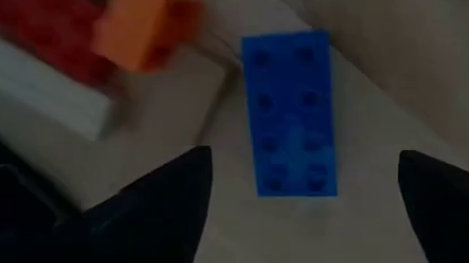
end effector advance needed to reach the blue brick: 3.5 centimetres.
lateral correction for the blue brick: 0.5 centimetres left.
